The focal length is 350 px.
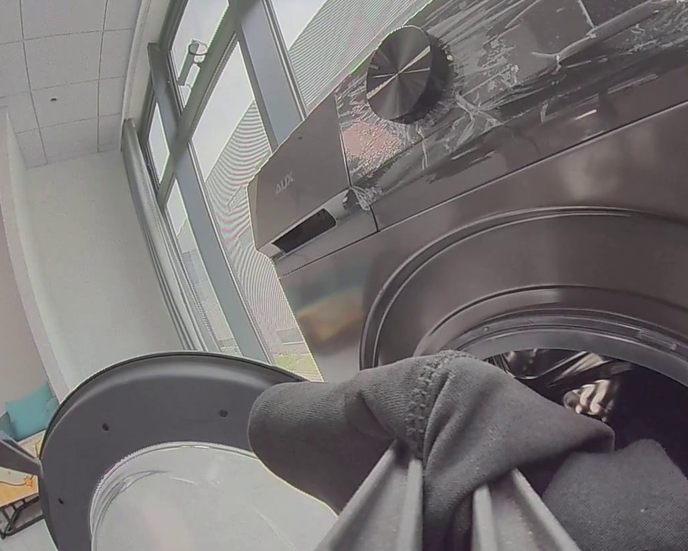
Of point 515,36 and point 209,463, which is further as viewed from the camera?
point 209,463

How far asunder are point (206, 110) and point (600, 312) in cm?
255.0

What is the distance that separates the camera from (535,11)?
0.126 m

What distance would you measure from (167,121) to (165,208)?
45.16 inches

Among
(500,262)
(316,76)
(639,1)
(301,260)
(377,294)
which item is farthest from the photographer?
(316,76)

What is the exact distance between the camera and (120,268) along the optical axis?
3385 mm

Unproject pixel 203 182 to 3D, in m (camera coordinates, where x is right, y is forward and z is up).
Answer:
(-1.067, 2.582, 0.667)

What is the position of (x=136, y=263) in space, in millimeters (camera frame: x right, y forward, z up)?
(-2129, 3481, 95)

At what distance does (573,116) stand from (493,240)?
88 mm

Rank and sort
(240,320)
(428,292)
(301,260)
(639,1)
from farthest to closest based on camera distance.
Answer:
(240,320)
(301,260)
(428,292)
(639,1)

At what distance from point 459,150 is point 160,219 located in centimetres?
394.9

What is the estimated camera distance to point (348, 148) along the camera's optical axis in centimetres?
25.9

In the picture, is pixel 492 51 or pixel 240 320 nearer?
pixel 492 51

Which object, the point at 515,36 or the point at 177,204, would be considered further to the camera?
the point at 177,204

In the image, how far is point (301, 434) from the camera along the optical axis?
0.337 feet

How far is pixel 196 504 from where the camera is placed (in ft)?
0.983

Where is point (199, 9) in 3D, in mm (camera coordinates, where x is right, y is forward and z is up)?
(-1021, 1892, 1639)

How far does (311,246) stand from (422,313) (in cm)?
13.5

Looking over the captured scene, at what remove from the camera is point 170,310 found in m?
3.531

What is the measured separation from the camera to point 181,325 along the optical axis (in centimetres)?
346.5

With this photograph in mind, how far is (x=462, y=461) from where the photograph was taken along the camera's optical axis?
0.070 meters

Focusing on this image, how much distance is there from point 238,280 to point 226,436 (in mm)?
2305

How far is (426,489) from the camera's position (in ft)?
0.227
